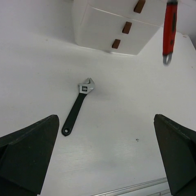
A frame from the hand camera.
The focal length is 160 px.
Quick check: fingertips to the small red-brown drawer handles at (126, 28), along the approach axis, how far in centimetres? 40.5cm along the approach axis.
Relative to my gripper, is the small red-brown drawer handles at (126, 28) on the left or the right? Hmm, right.
